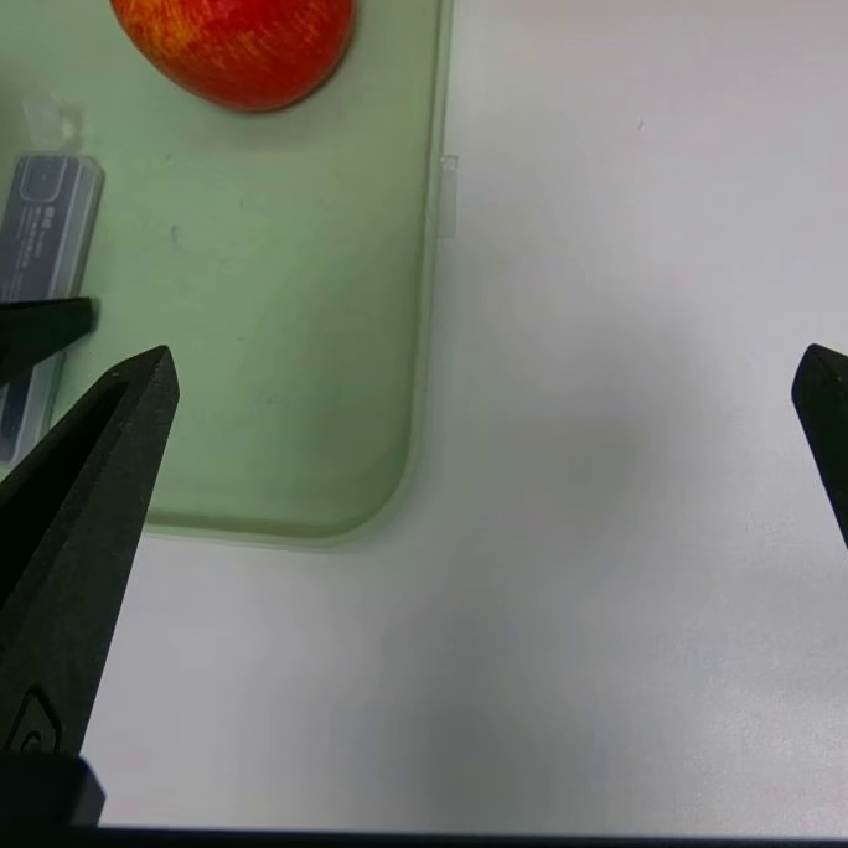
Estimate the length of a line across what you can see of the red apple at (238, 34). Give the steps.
True size ≈ 7.5 cm
Endpoints: (127, 34), (351, 34)
Size in pixels = 351 - 127 = 224 px
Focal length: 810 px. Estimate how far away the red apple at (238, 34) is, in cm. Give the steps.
Distance from the camera = focal length × true size / size in pixels = 810 × 7.5 / 224 = 27.1 cm
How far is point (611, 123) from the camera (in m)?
0.273
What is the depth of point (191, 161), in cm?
31.7
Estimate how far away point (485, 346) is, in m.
0.272
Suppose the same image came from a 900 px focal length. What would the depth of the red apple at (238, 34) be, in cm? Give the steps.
Distance from the camera = focal length × true size / size in pixels = 900 × 7.5 / 224 = 30.1 cm
